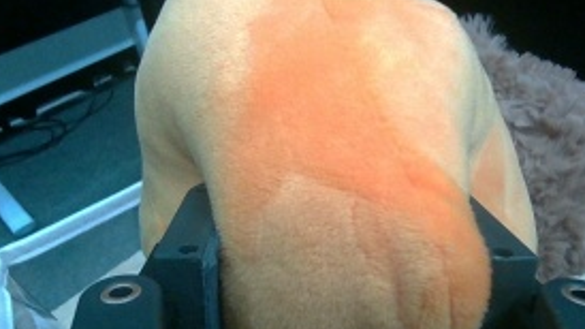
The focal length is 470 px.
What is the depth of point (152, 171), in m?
0.119
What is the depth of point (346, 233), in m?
0.076
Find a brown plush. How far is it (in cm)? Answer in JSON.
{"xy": [577, 146], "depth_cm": 19.4}
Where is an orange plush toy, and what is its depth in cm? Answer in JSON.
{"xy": [331, 191], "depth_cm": 7.8}
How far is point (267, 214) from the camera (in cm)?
7.9
